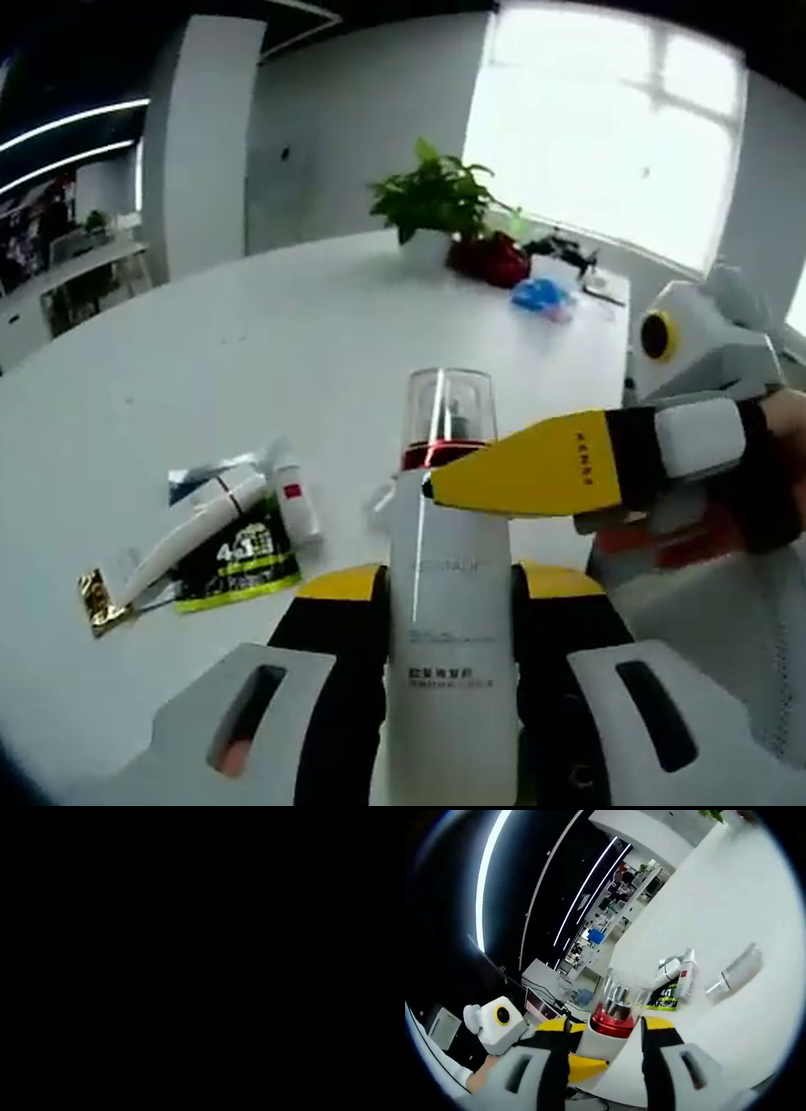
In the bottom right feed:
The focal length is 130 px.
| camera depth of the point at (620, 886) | 416.8 centimeters |
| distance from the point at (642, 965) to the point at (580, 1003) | 341.7 centimeters |
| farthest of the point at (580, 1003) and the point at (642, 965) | the point at (580, 1003) |
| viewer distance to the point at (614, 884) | 437.1 centimeters |
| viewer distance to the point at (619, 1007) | 9.3 centimeters |
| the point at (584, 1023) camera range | 15.2 centimeters |
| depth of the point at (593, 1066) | 8.4 centimeters |
